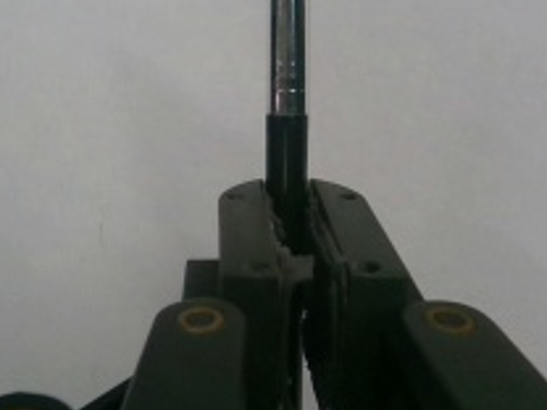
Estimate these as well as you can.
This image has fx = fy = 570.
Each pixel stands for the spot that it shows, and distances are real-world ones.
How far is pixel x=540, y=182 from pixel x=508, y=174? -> Roughly 0.009 m in a straight line.
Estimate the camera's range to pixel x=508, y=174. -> About 0.168 m from the camera.
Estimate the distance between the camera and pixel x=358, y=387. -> It's 0.079 m away.
